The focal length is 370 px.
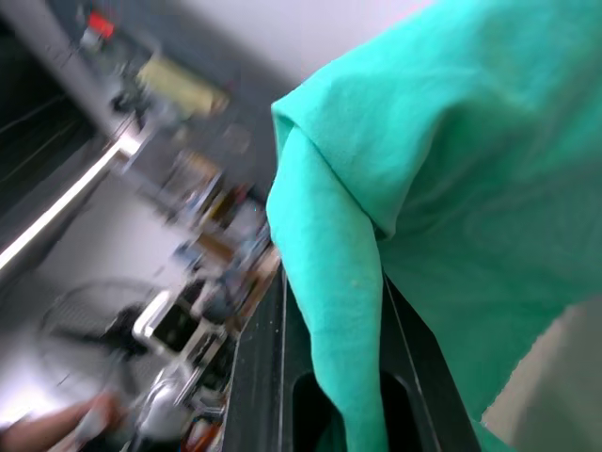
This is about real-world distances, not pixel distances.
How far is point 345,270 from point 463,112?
39 mm

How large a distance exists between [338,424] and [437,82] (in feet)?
0.210

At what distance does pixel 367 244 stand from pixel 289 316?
19mm

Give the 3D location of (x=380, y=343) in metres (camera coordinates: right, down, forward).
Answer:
(0.014, 0.020, 0.062)

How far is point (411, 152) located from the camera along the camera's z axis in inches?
2.70

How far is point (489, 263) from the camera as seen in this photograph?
0.377 feet

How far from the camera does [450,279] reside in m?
0.113

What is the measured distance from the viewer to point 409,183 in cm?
7.0

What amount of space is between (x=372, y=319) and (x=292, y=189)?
27mm

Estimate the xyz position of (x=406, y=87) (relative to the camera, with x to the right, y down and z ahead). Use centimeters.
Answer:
(2.1, -2.6, 7.2)

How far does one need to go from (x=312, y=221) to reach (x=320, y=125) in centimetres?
1.9

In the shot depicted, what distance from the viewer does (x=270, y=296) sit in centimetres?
6.7

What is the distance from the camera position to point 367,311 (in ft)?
0.202

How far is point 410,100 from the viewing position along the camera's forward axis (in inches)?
2.79

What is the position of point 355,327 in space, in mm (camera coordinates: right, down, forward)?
(9, 17, 60)

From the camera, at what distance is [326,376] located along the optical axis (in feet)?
0.193

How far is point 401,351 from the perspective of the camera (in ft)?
0.202
